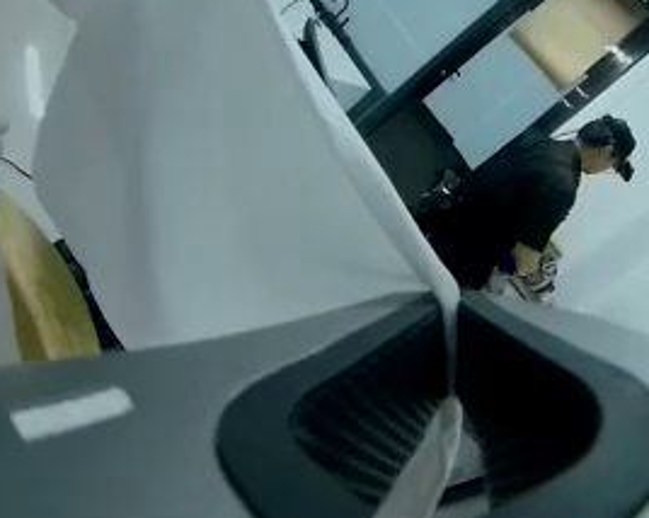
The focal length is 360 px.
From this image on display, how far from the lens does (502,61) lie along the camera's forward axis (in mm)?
1996

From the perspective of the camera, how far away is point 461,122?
2.297 metres

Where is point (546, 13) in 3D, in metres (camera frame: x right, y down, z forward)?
(1.399, -1.562, 1.712)

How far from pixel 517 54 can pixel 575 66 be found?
0.416 metres

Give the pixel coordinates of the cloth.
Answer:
[204,141]

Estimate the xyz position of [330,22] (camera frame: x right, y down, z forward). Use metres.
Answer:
(-0.059, -1.856, 2.609)

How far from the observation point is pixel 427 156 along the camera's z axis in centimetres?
254.8

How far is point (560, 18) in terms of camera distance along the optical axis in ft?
5.479

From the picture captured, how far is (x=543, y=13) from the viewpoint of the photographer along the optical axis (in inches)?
67.78

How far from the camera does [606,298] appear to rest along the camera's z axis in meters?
1.403

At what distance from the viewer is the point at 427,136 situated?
250.2cm

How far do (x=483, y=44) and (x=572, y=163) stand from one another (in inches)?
59.33

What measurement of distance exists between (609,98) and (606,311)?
1.194m

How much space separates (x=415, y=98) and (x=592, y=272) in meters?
1.715

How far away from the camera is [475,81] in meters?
2.145
